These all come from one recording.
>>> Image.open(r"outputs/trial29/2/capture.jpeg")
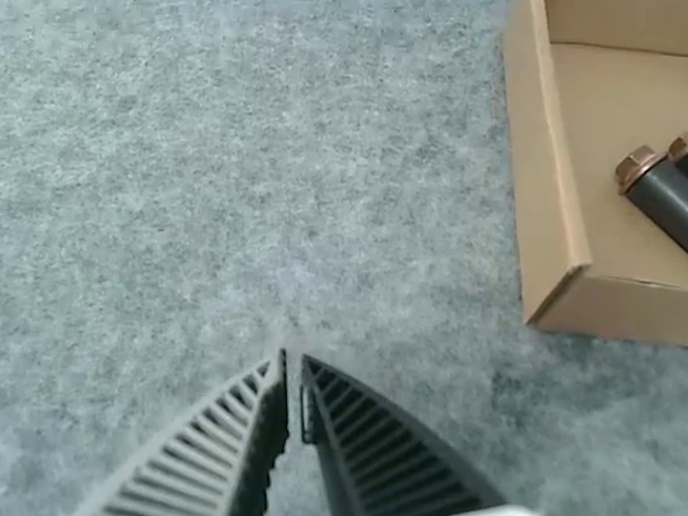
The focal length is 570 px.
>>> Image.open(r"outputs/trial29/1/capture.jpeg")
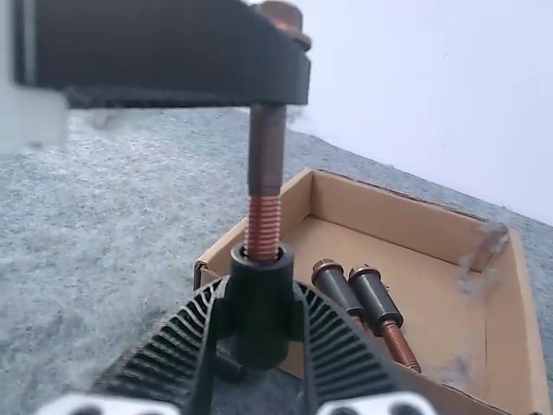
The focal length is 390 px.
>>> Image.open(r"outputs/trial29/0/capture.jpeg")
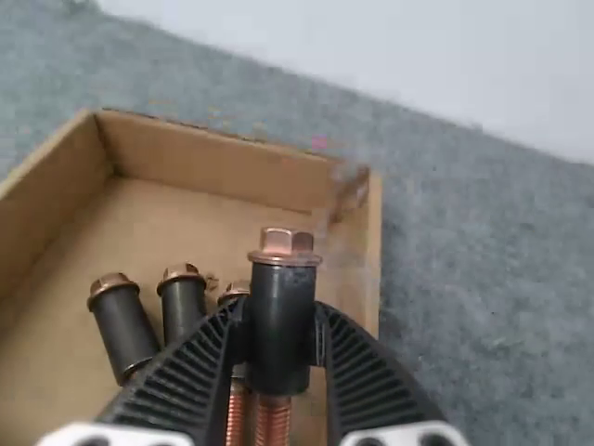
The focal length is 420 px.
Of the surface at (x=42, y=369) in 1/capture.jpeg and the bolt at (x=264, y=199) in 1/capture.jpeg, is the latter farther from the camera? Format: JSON {"result": false}
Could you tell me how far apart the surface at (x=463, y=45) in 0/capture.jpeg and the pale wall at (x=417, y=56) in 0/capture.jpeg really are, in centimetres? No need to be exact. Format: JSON {"result_cm": 4}
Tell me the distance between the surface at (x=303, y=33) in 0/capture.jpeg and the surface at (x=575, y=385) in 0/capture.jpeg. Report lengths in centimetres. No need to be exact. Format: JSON {"result_cm": 33}
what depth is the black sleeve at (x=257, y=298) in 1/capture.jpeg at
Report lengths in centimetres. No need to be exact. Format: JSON {"result_cm": 11}
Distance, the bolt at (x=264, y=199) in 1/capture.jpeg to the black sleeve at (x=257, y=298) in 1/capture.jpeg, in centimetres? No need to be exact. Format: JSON {"result_cm": 3}
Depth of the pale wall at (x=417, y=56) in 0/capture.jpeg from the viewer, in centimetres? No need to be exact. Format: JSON {"result_cm": 36}
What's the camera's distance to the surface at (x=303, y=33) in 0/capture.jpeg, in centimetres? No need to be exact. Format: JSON {"result_cm": 37}
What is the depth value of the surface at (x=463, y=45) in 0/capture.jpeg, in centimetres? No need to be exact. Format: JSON {"result_cm": 35}
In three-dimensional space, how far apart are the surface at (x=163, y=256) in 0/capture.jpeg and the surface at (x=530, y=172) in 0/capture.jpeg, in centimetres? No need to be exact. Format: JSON {"result_cm": 30}
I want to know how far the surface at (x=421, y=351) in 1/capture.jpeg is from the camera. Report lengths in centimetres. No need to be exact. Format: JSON {"result_cm": 23}
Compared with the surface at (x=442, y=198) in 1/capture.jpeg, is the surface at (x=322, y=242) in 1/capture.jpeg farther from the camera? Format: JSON {"result": false}
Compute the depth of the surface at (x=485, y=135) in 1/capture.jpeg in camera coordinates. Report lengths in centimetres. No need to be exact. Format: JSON {"result_cm": 42}
